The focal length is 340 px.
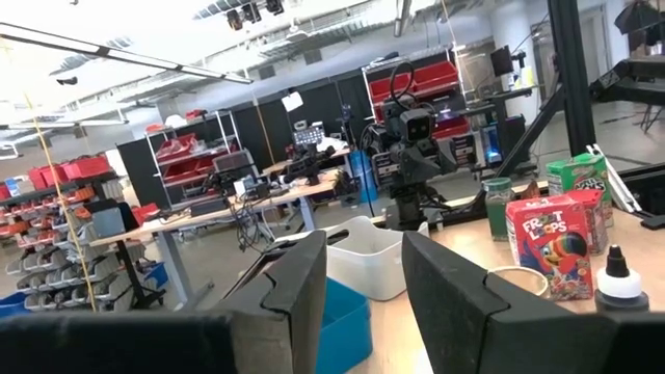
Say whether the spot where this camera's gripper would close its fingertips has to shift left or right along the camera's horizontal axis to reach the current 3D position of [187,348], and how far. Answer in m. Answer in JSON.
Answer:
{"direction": "left", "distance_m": 0.026}

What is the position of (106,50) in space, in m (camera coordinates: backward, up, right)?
(-3.406, 1.431, -2.341)

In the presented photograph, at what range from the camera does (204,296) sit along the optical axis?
2920 mm

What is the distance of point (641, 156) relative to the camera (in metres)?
3.29

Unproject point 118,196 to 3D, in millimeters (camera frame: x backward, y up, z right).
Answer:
(-2733, -54, -1772)

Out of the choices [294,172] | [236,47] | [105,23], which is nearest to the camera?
[294,172]

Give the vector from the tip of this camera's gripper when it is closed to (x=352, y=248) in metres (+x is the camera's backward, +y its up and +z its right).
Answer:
(-0.574, -0.100, 0.025)

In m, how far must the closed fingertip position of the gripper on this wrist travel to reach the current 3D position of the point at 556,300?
0.41

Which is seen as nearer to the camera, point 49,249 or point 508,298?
point 508,298

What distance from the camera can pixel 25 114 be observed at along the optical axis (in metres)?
4.45

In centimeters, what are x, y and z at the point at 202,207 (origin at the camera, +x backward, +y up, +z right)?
(-230.1, -11.6, -91.3)

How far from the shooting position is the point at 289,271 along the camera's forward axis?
2.99 inches

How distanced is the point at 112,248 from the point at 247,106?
2.64 meters

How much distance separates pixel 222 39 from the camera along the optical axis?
4.46 metres

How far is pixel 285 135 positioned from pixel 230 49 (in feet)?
4.76

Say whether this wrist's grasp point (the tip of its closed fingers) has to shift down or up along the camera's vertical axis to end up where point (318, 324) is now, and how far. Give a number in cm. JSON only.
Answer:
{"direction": "down", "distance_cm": 1.7}

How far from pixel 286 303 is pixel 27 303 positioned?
375.2 cm

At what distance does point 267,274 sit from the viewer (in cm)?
7.5

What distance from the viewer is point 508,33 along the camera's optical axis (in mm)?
4200

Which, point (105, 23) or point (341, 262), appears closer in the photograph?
point (341, 262)

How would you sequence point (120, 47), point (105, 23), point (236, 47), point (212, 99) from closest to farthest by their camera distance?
1. point (105, 23)
2. point (120, 47)
3. point (236, 47)
4. point (212, 99)

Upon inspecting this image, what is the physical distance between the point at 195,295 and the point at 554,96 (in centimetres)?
296.3

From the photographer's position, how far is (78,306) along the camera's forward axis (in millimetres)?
2624

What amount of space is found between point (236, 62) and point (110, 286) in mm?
3413

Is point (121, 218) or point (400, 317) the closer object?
point (400, 317)

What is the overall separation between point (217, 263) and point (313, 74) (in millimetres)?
2888

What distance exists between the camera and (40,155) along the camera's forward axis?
4.78 meters
